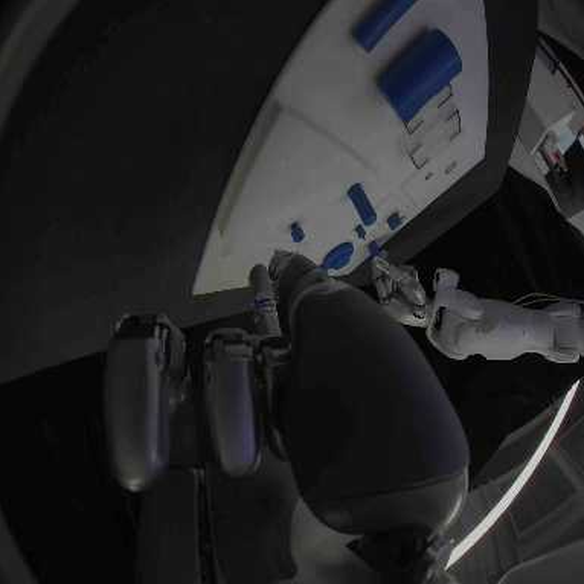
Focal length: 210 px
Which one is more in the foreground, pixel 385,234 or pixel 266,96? pixel 266,96
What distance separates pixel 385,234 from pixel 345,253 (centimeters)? 11.2
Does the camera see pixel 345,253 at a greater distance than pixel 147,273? yes
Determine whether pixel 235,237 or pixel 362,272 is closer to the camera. pixel 235,237
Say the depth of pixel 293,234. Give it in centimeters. 22.0
